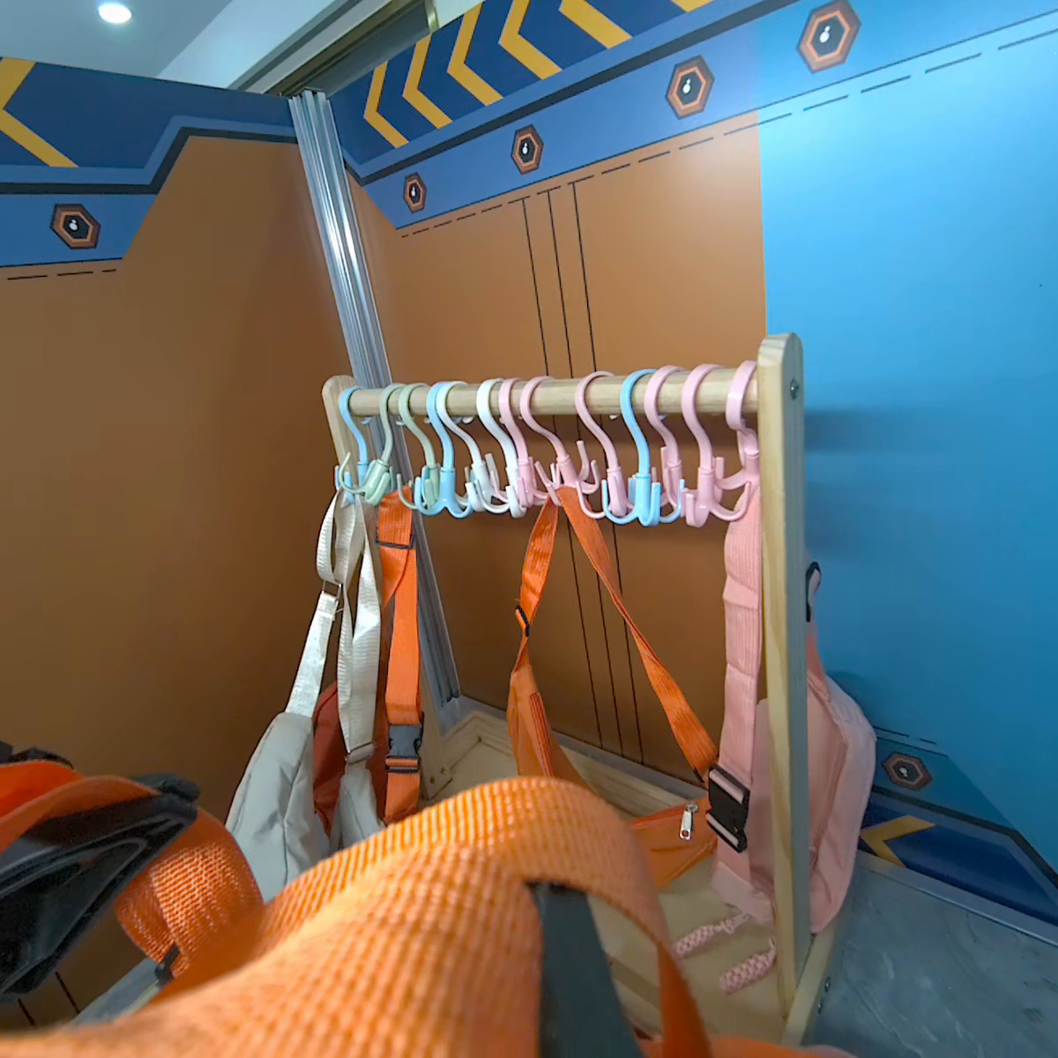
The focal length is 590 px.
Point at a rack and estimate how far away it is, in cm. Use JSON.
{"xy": [776, 387], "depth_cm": 37.4}
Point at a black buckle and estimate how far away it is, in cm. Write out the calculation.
Location: (729, 795)
Endpoints: (728, 772), (728, 845)
Apparent size = 845 - 772 = 73 px
Real size ≈ 6.4 cm
Distance = focal length × real size / apparent size = 590 × 6.4 / 73 = 51.7 cm
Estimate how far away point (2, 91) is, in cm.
59.6
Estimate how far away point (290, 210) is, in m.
0.842
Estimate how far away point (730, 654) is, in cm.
50.5
